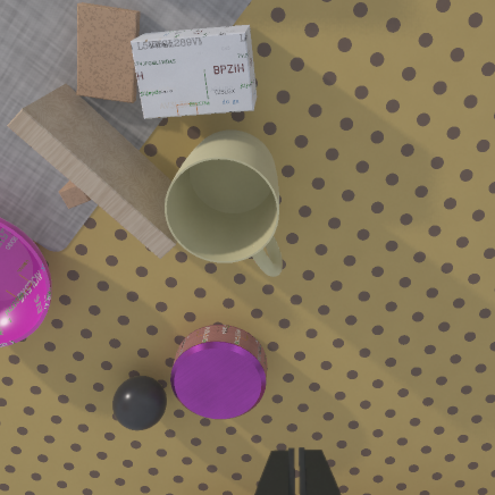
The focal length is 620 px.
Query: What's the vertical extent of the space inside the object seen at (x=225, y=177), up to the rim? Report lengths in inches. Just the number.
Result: 3.1
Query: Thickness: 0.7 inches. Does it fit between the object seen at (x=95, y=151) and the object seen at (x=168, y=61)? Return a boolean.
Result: True
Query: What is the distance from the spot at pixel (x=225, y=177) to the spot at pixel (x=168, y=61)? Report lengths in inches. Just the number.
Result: 4.4
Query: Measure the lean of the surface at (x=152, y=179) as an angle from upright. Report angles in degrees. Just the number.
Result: 0
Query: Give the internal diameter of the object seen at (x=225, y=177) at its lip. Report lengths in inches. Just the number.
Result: 3.0
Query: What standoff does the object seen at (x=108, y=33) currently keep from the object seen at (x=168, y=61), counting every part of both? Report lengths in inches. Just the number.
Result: 0.2
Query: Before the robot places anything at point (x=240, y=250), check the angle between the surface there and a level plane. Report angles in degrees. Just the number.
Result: 89
